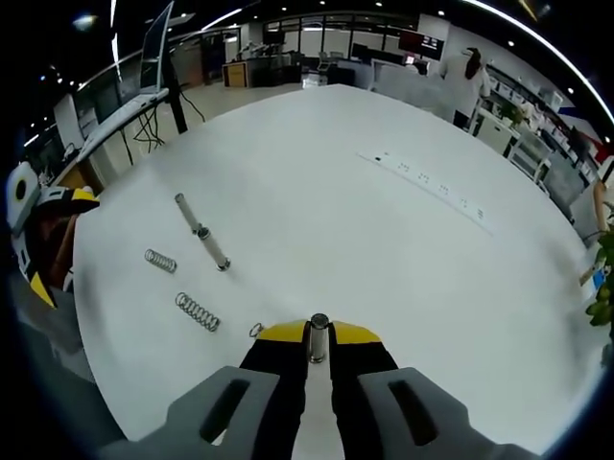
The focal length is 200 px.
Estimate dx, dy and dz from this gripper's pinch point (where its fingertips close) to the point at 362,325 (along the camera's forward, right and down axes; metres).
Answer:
(0.046, 0.039, 0.023)

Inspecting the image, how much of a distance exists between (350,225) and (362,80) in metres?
4.460

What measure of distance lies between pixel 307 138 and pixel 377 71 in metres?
2.255

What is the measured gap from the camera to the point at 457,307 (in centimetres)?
18.0

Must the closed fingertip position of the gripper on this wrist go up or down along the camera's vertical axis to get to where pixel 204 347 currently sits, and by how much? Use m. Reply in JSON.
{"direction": "down", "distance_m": 0.044}

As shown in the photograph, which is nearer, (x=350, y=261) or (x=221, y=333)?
(x=221, y=333)

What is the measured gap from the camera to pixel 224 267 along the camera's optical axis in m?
0.199

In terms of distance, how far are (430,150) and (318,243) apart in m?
0.384

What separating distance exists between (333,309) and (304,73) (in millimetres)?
6169

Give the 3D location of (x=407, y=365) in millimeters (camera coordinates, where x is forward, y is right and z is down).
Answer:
(146, 85, 122)

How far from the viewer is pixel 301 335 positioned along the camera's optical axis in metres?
0.088

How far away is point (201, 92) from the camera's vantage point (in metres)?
3.967

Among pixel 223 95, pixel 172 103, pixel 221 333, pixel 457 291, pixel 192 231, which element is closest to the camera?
pixel 221 333

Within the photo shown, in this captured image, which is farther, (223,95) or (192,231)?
(223,95)

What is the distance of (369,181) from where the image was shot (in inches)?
11.89

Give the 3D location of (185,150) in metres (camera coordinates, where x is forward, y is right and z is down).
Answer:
(0.362, -0.292, -0.188)

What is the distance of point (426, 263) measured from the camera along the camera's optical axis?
215mm

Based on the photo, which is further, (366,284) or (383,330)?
(366,284)

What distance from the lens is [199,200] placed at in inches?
10.35

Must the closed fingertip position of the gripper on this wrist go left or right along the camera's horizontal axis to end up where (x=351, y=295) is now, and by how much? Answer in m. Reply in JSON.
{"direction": "right", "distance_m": 0.031}

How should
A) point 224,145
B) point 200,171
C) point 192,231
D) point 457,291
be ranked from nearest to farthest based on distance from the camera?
point 457,291
point 192,231
point 200,171
point 224,145

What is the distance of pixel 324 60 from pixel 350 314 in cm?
596.9

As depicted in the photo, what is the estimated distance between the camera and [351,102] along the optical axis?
0.589 metres

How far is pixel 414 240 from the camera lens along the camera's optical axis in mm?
235

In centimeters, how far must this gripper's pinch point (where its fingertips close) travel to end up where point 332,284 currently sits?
7.4

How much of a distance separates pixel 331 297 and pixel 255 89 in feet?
16.394

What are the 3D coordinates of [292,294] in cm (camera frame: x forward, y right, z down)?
(18.9, -2.2, 5.8)
